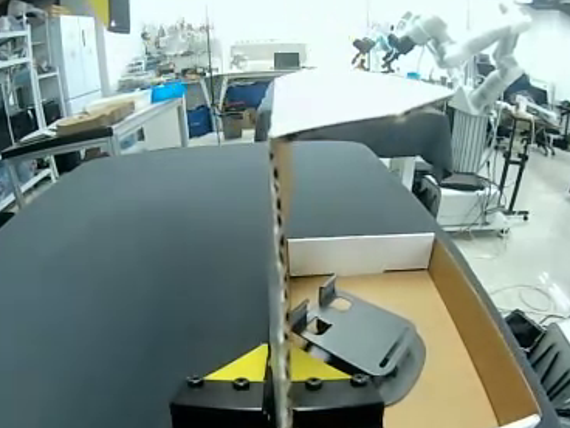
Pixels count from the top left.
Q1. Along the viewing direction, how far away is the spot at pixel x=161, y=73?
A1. 13.9ft

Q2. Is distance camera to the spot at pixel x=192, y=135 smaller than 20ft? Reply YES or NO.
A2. YES

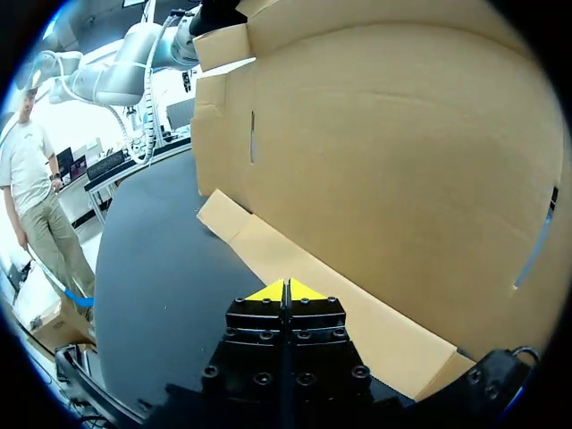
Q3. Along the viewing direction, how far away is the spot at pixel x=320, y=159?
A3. 0.4ft

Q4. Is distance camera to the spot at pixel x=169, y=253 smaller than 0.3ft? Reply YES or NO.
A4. NO

